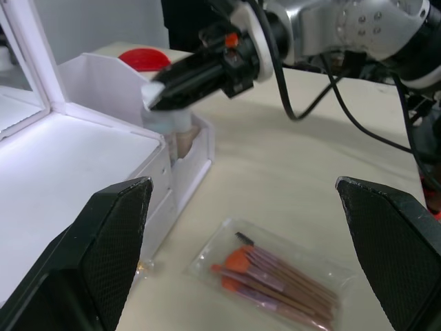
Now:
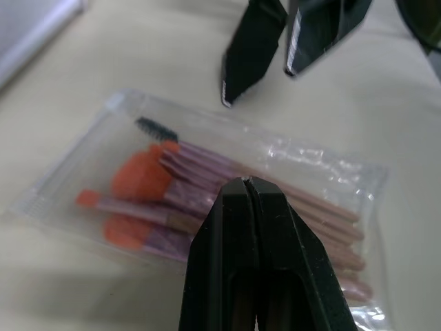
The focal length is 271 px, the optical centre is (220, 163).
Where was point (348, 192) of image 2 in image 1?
[333, 282]
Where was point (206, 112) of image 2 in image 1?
[268, 231]
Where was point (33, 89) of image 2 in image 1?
[191, 212]
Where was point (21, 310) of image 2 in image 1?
[193, 306]
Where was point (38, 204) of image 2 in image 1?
[197, 267]
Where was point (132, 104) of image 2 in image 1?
[234, 223]
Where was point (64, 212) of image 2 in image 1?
[207, 272]
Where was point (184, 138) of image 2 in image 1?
[256, 244]
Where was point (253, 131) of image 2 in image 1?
[290, 243]
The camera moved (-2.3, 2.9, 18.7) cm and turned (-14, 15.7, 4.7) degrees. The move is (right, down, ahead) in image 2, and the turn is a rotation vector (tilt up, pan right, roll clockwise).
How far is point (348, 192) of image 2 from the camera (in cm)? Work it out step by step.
Match in image 1: (333, 282)
Lens distortion: small
Without the rotation = (333, 282) rotated by (14, -15.7, -4.7) degrees = (254, 198)
Disparity in x = 254 − 348 = -94 px
Pixels from centre = 254 − 220 = 34 px
Depth = (focal length × move right − pixels from centre × move ahead) ÷ disparity = (271 × (-2.3) − 34 × 18.7) ÷ (-94) = (-623.3 − 635.8) ÷ (-94) = -1259.1 ÷ (-94) = 13.4 cm
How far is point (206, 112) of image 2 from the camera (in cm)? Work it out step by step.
Match in image 1: (268, 231)
Lens distortion: small
Without the rotation = (268, 231) rotated by (14, -15.7, -4.7) degrees = (195, 162)
Disparity in y = 162 − 112 = 50 px
Pixels from centre = 162 − 163 = -1 px
Depth = (focal length × move down − pixels from centre × move ahead) ÷ disparity = (271 × 2.9 − (-1) × 18.7) ÷ 50 = (785.9 − (-18.7)) ÷ 50 = 804.6 ÷ 50 = 16.1 cm
